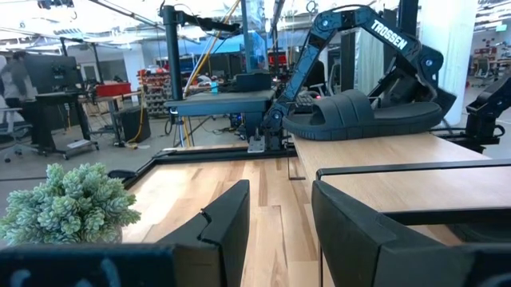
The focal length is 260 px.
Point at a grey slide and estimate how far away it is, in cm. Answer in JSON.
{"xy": [343, 119], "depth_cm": 42.1}
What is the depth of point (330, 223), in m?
0.084
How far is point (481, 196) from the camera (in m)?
0.207
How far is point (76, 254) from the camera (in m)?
0.035
